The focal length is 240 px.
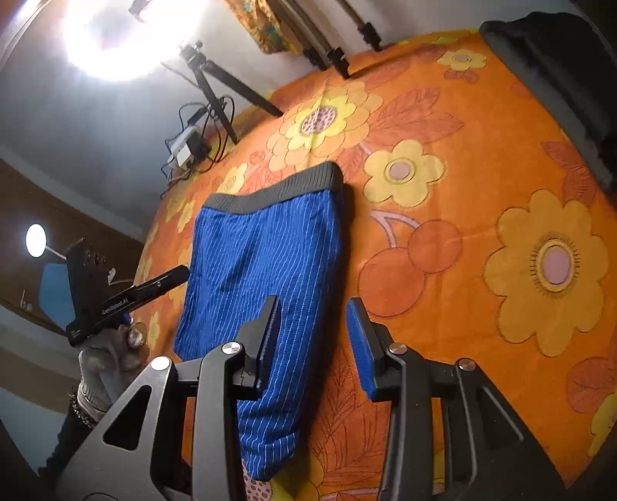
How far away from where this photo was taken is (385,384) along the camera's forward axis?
0.213 ft

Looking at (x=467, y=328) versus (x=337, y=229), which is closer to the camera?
(x=467, y=328)

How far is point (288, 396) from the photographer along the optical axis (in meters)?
0.13

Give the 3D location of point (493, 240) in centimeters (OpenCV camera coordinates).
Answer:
(11.6, -0.2, 11.7)

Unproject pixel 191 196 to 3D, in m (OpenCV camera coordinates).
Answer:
(-0.244, -0.097, 0.437)

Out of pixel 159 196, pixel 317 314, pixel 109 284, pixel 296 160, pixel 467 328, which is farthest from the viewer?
pixel 159 196

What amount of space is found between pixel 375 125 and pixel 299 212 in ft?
0.41

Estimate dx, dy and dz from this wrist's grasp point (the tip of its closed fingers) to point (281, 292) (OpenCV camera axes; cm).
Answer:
(-2.2, -0.1, 3.9)

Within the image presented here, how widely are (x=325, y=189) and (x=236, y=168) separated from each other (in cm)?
22.3

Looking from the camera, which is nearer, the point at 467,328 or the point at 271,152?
the point at 467,328

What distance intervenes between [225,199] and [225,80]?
0.662ft

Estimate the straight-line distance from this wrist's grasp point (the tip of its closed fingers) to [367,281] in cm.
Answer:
5.0

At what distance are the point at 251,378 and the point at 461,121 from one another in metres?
0.23

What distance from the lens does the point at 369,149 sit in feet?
0.68

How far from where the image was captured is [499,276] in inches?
4.26

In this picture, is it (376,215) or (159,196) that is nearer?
(376,215)

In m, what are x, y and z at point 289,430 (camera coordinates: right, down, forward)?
(-0.014, 0.129, 0.125)

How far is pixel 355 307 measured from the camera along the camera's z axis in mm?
107

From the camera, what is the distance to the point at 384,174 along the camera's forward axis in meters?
0.19

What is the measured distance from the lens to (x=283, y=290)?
16.7 centimetres

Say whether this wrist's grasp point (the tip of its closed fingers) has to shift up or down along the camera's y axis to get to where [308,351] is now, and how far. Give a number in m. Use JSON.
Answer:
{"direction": "down", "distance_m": 0.034}

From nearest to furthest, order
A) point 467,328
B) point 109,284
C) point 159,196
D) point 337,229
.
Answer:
point 467,328
point 337,229
point 109,284
point 159,196

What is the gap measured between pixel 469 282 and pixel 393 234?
0.06m

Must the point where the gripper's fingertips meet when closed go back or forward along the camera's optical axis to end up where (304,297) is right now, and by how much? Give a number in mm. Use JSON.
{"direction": "forward", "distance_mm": 26}

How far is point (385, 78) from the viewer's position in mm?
238

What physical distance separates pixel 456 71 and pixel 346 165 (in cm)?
18.8

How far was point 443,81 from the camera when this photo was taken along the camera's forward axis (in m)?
0.18
